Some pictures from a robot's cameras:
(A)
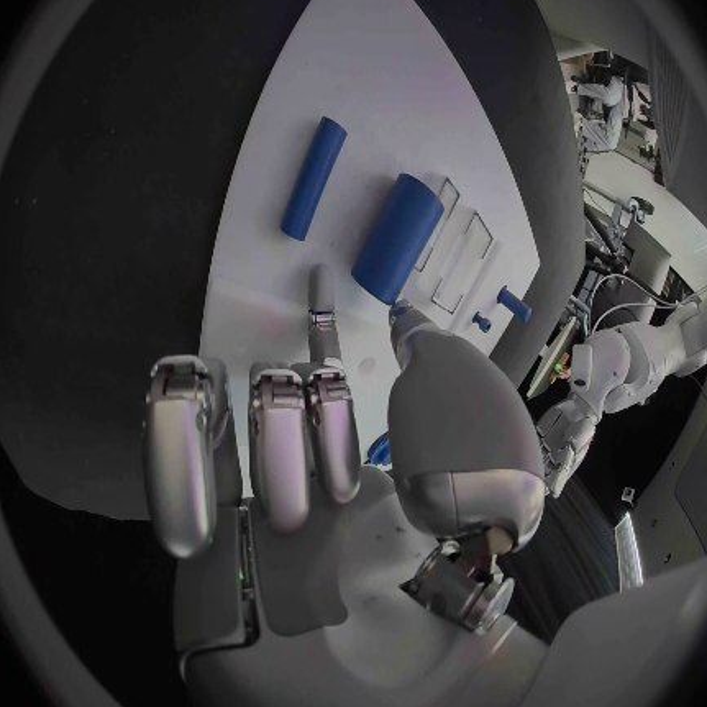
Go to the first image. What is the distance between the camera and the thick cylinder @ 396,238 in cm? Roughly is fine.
The thick cylinder @ 396,238 sits about 12 cm away.
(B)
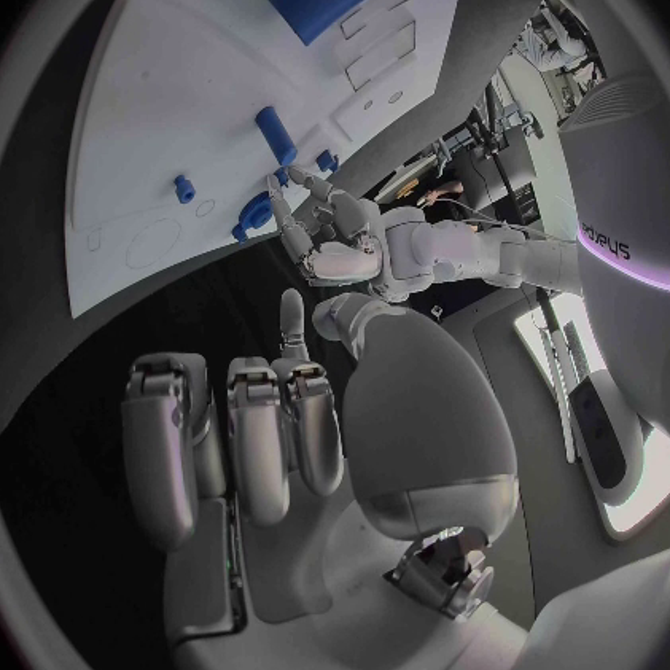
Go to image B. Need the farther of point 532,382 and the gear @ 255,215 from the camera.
That's point 532,382.
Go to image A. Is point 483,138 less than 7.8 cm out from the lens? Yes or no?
No
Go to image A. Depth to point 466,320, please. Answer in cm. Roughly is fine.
Looks like 22 cm.
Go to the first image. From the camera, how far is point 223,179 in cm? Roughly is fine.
9 cm.
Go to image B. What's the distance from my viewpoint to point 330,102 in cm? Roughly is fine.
The camera is 17 cm from point 330,102.
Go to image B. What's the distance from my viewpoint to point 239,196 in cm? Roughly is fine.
Somewhere near 22 cm.
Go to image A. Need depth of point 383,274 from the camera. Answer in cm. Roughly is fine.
12 cm, roughly.
